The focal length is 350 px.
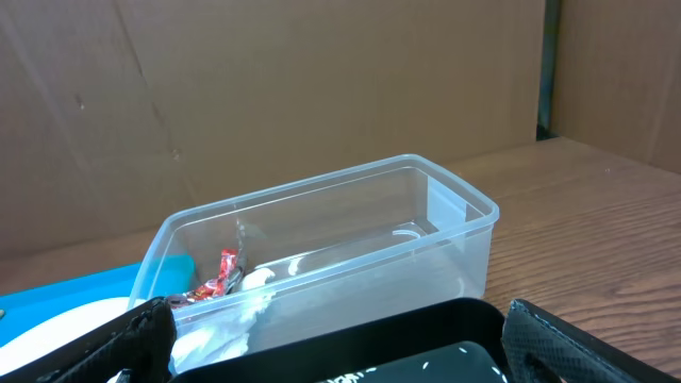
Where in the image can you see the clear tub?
[447, 239]

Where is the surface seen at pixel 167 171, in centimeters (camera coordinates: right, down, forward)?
(-28.5, -3.1, 57.8)

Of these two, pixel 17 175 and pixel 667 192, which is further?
pixel 17 175

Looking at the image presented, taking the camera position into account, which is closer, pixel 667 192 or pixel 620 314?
pixel 620 314

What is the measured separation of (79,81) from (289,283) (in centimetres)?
47.9

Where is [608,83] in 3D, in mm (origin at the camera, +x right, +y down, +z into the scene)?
(437, -172, 552)

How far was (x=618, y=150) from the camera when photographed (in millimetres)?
565

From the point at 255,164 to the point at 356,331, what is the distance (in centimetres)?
39.4

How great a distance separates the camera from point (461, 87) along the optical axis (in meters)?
0.607

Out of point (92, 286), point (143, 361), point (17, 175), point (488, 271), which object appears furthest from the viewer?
point (17, 175)

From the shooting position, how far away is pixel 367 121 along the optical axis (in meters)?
0.602

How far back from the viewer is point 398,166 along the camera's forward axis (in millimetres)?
441

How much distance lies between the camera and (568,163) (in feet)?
1.856

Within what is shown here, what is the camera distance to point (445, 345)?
0.954 ft

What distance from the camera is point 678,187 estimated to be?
1.477 feet

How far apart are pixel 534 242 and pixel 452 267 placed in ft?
0.541

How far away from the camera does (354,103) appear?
1.923ft

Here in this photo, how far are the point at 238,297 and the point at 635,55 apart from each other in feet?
2.072

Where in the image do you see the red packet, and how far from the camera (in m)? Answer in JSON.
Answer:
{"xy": [227, 269], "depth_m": 0.384}
